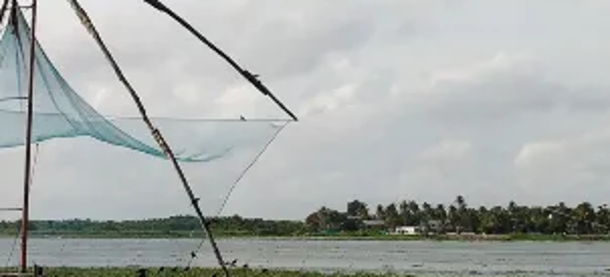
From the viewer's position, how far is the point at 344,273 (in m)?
47.6

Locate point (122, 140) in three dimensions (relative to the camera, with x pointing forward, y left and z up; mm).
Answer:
(16177, 2804, -31)

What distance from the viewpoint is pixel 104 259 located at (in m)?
69.3

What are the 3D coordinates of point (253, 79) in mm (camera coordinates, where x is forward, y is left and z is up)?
(14513, 708, 816)

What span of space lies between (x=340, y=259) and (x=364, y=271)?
65.2 ft

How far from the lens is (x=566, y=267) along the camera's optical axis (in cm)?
5850

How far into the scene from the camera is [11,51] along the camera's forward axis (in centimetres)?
1630

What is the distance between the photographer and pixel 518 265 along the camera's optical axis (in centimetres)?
6123

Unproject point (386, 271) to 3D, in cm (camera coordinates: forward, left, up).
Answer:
(5232, -417, -676)

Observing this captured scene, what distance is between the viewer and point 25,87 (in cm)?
1643

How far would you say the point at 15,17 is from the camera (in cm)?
1609

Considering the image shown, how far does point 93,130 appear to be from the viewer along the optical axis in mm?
16300

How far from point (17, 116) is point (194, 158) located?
2.98m

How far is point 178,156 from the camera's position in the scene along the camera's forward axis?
15.6 metres

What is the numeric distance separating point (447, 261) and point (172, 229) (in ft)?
169
